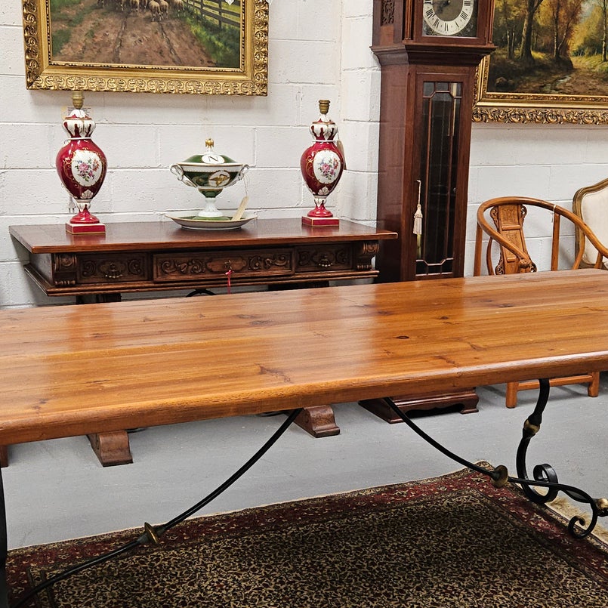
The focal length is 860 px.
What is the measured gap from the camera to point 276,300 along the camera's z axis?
103 inches

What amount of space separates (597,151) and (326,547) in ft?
10.1

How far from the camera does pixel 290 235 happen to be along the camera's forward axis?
367 cm

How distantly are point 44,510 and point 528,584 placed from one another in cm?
167

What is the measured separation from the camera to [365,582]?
256 cm

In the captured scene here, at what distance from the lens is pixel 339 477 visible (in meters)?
3.34

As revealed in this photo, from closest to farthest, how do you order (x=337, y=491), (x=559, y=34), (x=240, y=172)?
(x=337, y=491) → (x=240, y=172) → (x=559, y=34)

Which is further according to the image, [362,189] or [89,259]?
[362,189]

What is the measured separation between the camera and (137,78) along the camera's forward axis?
3886 mm

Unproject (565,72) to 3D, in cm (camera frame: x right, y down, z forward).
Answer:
(138, -122, 461)

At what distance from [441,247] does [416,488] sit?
4.15ft

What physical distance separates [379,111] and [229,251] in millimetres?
1046

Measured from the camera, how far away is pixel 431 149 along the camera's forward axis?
12.8ft

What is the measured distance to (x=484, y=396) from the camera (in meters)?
4.39

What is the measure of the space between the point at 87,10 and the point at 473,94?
5.69ft

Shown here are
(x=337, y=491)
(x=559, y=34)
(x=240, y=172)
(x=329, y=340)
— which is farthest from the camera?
(x=559, y=34)

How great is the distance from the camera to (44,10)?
3.69 meters

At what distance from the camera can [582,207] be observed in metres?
4.68

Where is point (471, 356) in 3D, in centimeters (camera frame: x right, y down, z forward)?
(40, 12, 202)

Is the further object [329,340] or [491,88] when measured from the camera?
[491,88]

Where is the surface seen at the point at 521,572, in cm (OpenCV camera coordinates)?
(68, 83, 263)

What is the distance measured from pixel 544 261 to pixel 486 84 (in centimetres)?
103

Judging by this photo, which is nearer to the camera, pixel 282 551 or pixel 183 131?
pixel 282 551
